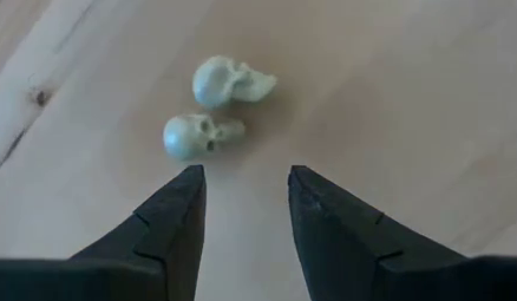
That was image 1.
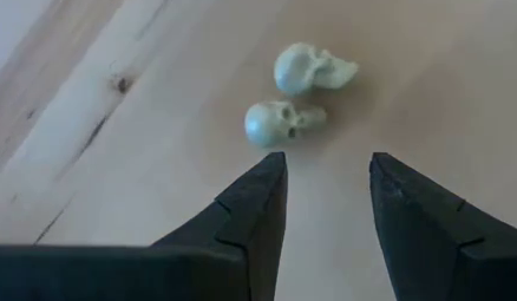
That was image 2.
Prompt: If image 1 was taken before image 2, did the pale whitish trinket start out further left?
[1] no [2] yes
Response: 2

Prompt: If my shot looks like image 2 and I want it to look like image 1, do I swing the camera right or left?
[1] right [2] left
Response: 1

